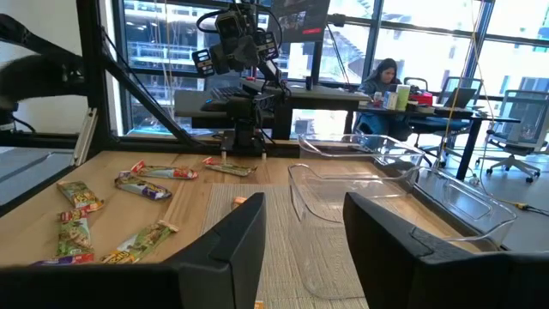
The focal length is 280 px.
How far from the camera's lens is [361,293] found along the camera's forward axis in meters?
0.326

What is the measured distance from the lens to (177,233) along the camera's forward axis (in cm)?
40.7

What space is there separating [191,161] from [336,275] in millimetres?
463

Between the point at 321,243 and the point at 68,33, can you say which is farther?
the point at 68,33

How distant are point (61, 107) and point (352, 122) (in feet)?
9.657

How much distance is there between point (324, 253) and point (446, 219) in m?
0.275

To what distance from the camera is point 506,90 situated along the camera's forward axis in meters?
3.599

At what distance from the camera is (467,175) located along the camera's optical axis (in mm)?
3164

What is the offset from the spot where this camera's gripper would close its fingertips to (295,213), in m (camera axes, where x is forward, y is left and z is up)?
(0.373, -0.017, -0.081)

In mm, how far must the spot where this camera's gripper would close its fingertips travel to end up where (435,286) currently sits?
61

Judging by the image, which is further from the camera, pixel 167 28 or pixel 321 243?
pixel 167 28

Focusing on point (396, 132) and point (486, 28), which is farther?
point (486, 28)

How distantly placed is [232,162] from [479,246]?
53.0 centimetres

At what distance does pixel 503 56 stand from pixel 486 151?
4.195ft

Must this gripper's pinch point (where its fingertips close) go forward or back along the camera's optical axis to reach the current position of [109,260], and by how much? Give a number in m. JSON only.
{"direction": "forward", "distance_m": 0.217}

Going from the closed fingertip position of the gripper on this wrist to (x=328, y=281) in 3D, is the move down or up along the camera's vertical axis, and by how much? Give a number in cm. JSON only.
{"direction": "down", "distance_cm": 13.7}

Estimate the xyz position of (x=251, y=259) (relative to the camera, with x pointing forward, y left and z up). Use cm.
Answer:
(7.9, 0.8, -2.9)

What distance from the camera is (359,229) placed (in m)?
0.086

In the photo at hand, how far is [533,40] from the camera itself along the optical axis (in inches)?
138.94

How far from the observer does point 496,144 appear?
335.7 cm

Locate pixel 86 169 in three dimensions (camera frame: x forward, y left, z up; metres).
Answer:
(0.589, 0.414, -0.029)

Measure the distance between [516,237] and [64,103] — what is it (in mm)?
4192

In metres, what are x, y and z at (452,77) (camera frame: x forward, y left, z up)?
(3.274, -2.051, 0.926)

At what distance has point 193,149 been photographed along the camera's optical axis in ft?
2.440

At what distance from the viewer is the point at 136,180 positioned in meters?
0.530

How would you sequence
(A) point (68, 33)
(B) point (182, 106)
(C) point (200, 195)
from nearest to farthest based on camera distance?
(C) point (200, 195), (B) point (182, 106), (A) point (68, 33)

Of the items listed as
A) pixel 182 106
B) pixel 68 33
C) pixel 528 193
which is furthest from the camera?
pixel 528 193
